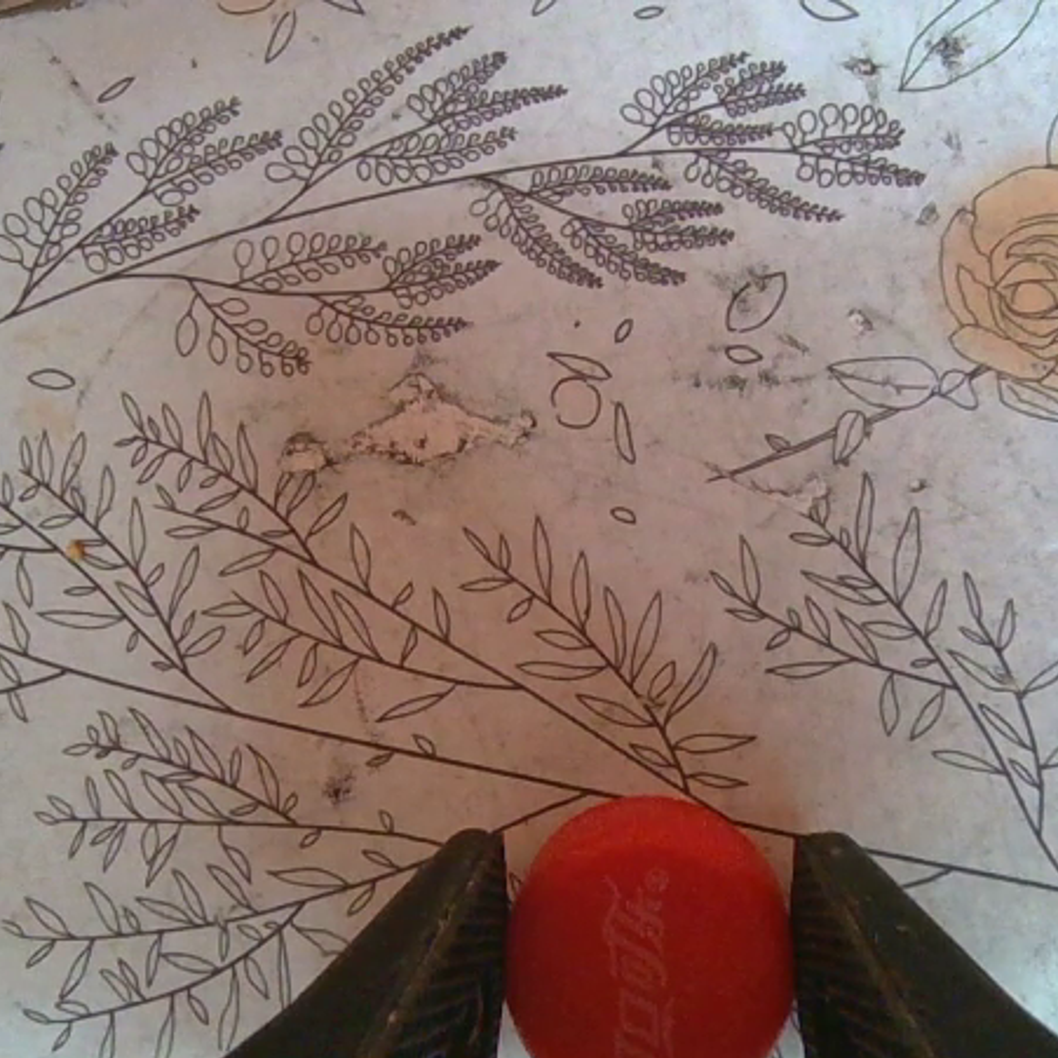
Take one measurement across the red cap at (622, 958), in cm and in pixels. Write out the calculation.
Physical size ≈ 2.8 cm
Opposite edges: (507, 958), (789, 958)
Size in pixels = 789 − 507 = 282 px
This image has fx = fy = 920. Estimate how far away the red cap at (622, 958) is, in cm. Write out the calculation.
Depth = focal length × physical size / size in pixels = 920 × 2.8 / 282 = 9.1 cm
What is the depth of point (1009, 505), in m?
0.101
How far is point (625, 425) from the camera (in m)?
0.104
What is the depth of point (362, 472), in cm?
10.6
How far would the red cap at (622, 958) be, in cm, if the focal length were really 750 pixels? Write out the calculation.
Depth = focal length × physical size / size in pixels = 750 × 2.8 / 282 = 7.4 cm
